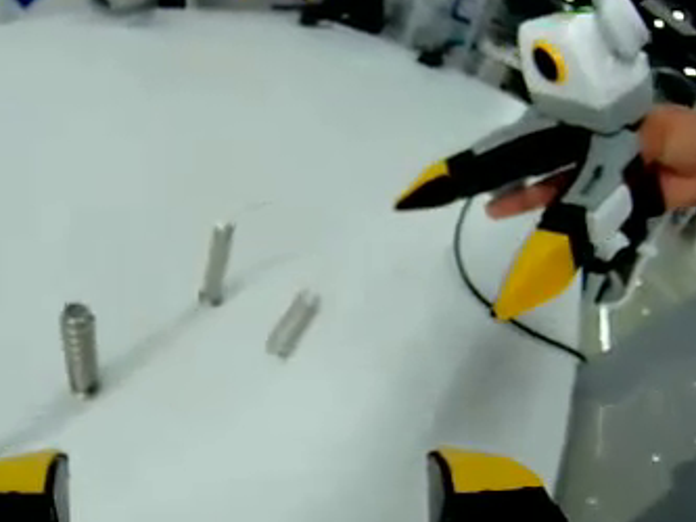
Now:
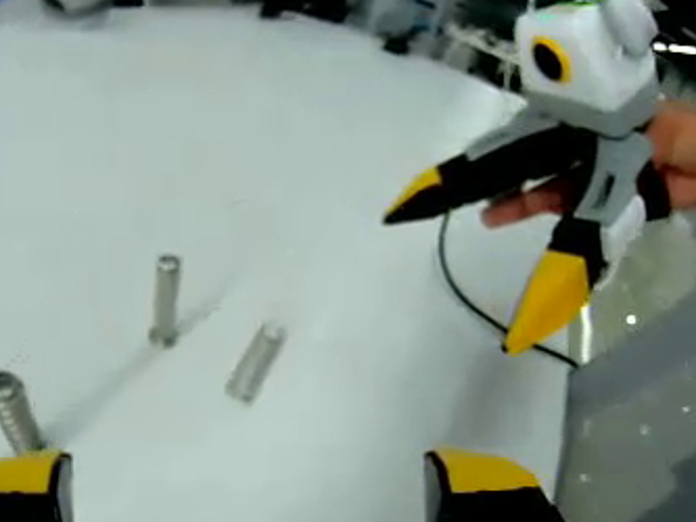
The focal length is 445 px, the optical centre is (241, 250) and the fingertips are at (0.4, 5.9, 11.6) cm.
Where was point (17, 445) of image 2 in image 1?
[75, 380]
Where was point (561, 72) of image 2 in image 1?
[557, 73]
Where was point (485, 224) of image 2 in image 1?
[490, 215]
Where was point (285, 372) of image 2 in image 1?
[317, 337]
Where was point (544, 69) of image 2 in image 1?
[543, 72]
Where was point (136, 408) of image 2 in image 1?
[185, 357]
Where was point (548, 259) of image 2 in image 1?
[535, 237]
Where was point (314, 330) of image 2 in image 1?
[343, 304]
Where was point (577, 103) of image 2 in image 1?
[573, 102]
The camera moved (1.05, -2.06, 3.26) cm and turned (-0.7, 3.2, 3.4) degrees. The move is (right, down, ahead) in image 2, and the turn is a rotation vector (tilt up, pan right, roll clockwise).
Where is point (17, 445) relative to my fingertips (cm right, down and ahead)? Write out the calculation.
Match in image 1: (75, 380)
Lens distortion: too large to triangulate
Depth by eye ≈ 16.7 cm
Right of the camera ≈ -10.0 cm
Down from the camera ≈ 8.8 cm
From the fingertips = (right, down, depth) - fingertips = (-10.0, 8.8, 16.7) - (0.4, 5.9, 11.6) = (-10.4, 2.9, 5.1) cm
Between the fingers? no
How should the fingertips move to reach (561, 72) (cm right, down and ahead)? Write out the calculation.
Match in image 1: (557, 73)
Lens distortion: too large to triangulate
Depth by eye ≈ 16.6 cm
Right of the camera ≈ 15.9 cm
Down from the camera ≈ -8.9 cm
From the fingertips = (right, down, depth) - fingertips = (15.9, -8.9, 16.6) - (0.4, 5.9, 11.6) = (15.5, -14.8, 5.0) cm
Between the fingers? no
